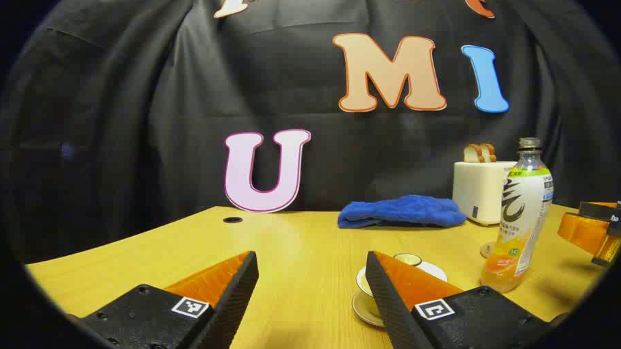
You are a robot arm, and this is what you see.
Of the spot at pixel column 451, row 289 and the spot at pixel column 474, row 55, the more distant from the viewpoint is the spot at pixel column 474, row 55.
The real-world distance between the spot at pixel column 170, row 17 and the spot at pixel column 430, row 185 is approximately 1.276 m.
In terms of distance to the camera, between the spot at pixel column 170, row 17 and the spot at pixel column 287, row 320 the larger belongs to the spot at pixel column 170, row 17.
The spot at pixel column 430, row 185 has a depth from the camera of 0.622 m.
